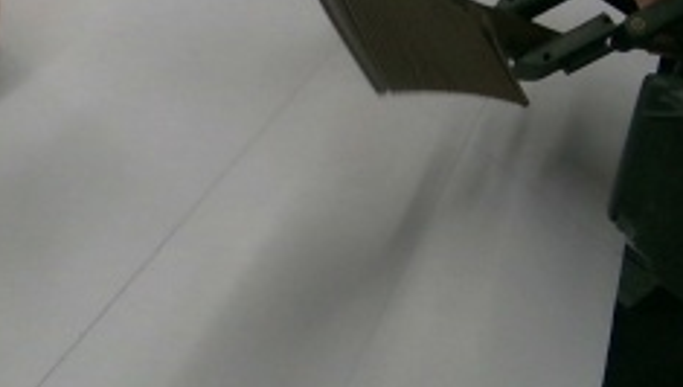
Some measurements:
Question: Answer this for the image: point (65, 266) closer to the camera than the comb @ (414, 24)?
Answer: no

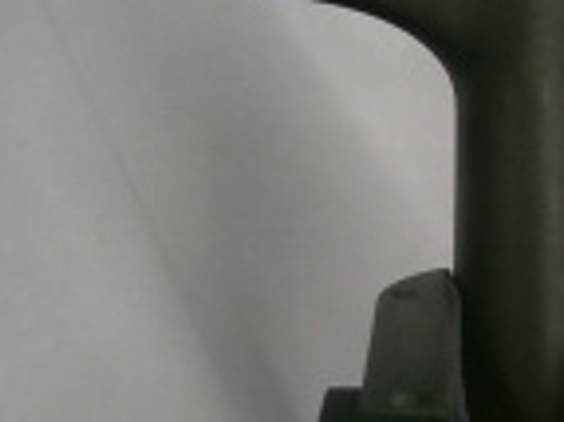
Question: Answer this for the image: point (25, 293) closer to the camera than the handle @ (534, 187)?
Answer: no

